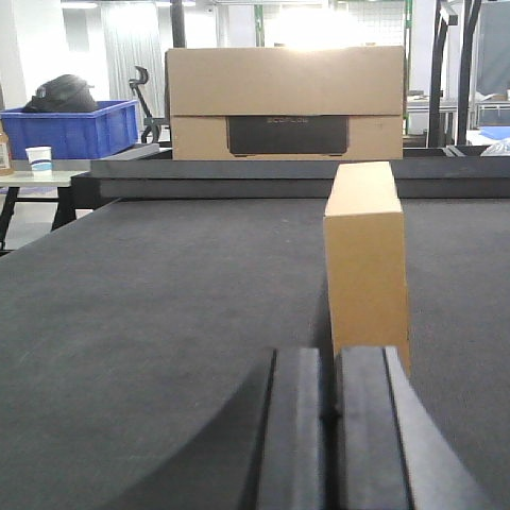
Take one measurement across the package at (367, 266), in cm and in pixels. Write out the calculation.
Real span ≈ 5.4 cm
Edge pixels: (326, 269), (405, 265)
Span in the image = sqrt((405 - 326)^2 + (269 - 265)^2) = 79 px
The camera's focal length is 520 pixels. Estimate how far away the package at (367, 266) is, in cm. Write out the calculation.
Distance = focal length * real span / span in the image = 520 * 5.4 / 79 = 35.5 cm
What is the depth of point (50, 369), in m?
0.453
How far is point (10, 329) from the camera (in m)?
0.527
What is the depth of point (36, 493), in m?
0.313
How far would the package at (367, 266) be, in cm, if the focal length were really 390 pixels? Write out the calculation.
Distance = focal length * real span / span in the image = 390 * 5.4 / 79 = 26.7 cm
